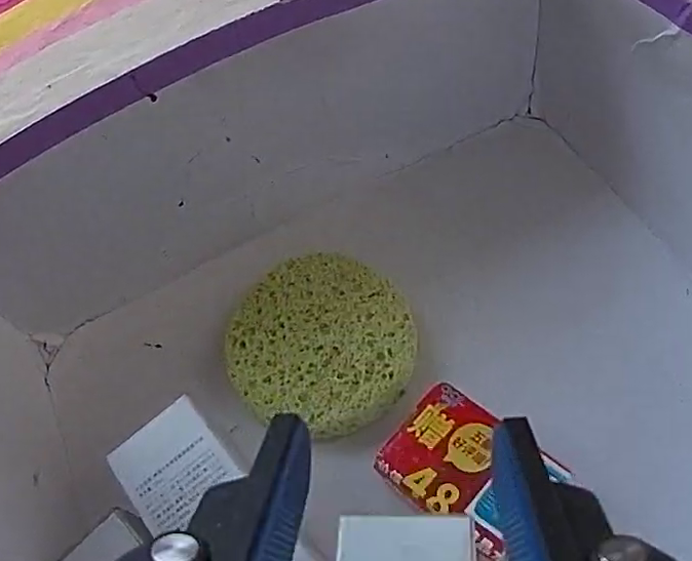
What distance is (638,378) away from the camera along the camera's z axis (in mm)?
236

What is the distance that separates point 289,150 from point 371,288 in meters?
0.070

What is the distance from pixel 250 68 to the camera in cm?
22.9

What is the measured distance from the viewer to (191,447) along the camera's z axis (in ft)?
0.707

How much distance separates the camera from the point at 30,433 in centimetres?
23.7

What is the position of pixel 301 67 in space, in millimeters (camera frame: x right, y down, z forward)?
(-19, -84, 239)

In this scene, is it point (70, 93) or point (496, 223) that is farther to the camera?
point (496, 223)

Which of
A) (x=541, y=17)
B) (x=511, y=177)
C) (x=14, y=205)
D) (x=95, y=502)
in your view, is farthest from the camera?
(x=511, y=177)

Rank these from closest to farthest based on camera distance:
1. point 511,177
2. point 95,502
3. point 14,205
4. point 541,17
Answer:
point 14,205 < point 95,502 < point 541,17 < point 511,177

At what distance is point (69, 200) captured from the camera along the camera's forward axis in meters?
0.232

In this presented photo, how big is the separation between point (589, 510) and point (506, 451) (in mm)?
21

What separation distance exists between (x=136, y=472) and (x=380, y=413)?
0.314 ft

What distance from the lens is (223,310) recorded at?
0.281m

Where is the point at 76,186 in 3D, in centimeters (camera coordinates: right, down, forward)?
(-10.6, -3.6, 22.9)

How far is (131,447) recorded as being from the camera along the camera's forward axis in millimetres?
218

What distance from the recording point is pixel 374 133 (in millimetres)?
284

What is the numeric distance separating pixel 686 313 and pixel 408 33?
169mm

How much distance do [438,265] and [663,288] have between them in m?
0.102

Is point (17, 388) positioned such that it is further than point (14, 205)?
Yes

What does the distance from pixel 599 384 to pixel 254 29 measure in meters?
0.192

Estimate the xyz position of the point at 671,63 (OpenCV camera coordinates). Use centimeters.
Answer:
(12.6, -8.6, 21.4)

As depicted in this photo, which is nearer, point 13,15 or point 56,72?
point 56,72

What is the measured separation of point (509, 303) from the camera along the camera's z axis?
26.3 centimetres
